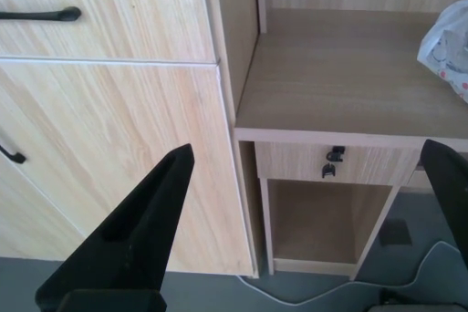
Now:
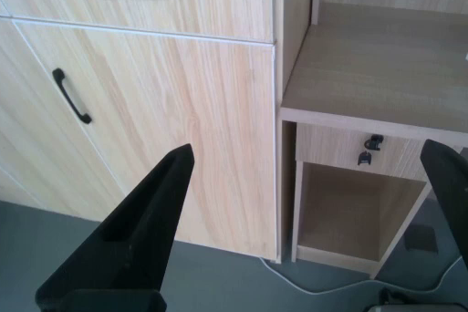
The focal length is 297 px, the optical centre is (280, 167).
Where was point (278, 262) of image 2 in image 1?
[256, 277]
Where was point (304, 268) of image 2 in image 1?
[283, 280]
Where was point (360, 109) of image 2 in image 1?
[318, 121]
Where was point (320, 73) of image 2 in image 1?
[274, 85]
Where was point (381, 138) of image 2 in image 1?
[343, 149]
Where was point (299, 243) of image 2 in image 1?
[275, 256]
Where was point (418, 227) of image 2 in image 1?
[390, 222]
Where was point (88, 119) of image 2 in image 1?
[22, 159]
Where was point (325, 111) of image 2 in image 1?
[282, 127]
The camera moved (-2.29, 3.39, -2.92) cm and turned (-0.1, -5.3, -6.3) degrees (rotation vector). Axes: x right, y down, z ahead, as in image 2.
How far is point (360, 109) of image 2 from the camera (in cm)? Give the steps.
In image 1: (318, 121)
Lens distortion: small
Corrected for the turn = (318, 121) rotated by (0.1, 5.3, 6.3) degrees = (351, 126)
Parallax in y = 126 − 109 = 17 px
Pixels from centre = 126 − 167 = -41 px
Depth = (focal length × move down − pixels from centre × move ahead) ÷ parallax = (297 × 3.39 − (-41) × (-2.92)) ÷ 17 = (1006.83 − 119.72) ÷ 17 = 887.11 ÷ 17 = 52.2 cm
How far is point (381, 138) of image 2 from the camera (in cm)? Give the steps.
In image 1: (343, 149)
Lens distortion: small
Corrected for the turn = (343, 149) rotated by (0.1, 5.3, 6.3) degrees = (374, 157)
Parallax in y = 157 − 138 = 19 px
Pixels from centre = 157 − 167 = -10 px
Depth = (focal length × move down − pixels from centre × move ahead) ÷ parallax = (297 × 3.39 − (-10) × (-2.92)) ÷ 19 = (1006.83 − 29.2) ÷ 19 = 977.63 ÷ 19 = 51.5 cm
